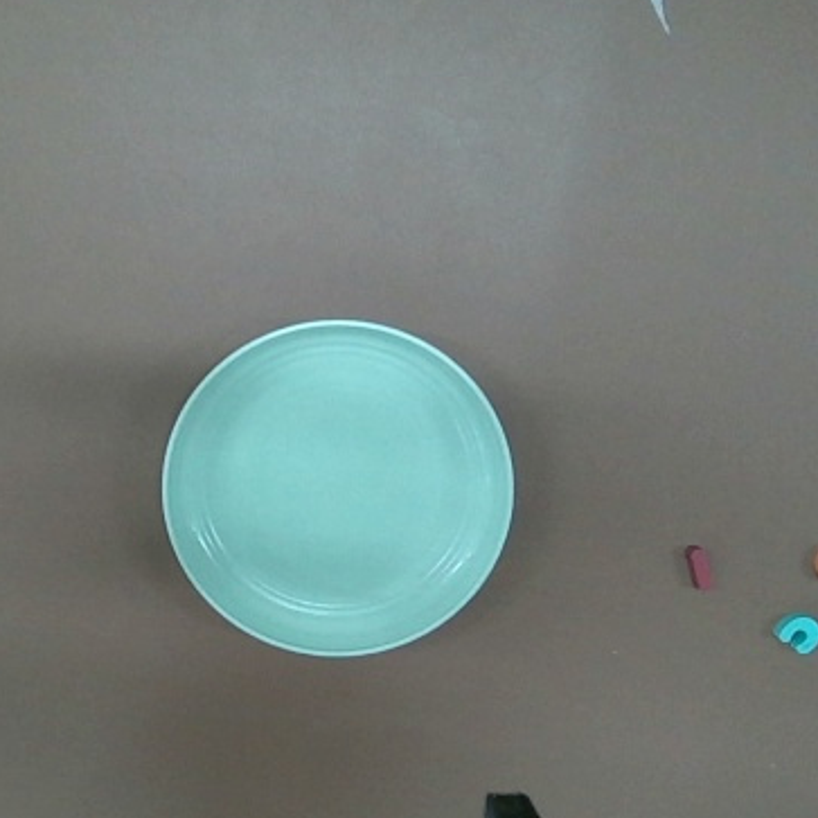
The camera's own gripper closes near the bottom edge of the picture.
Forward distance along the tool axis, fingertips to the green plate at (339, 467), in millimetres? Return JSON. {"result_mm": 350}
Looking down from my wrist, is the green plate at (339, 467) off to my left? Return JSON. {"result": false}
